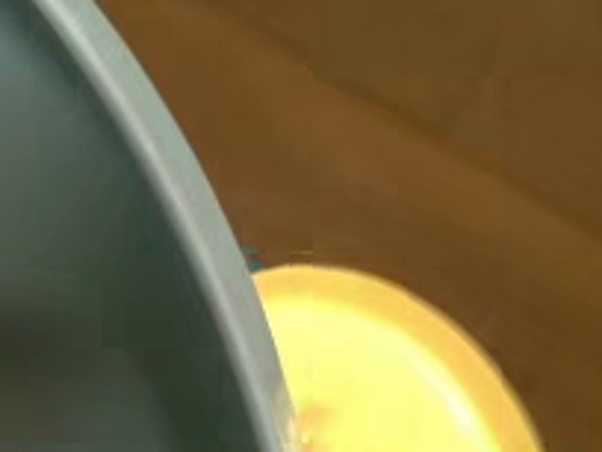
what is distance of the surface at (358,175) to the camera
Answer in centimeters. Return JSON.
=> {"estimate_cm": 55.4}
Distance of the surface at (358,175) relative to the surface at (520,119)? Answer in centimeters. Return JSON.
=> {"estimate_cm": 12.2}
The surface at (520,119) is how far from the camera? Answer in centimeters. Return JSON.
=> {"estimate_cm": 60.3}
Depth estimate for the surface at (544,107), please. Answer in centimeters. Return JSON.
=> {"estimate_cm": 59.4}
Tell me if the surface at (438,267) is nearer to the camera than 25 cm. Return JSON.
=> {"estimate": false}
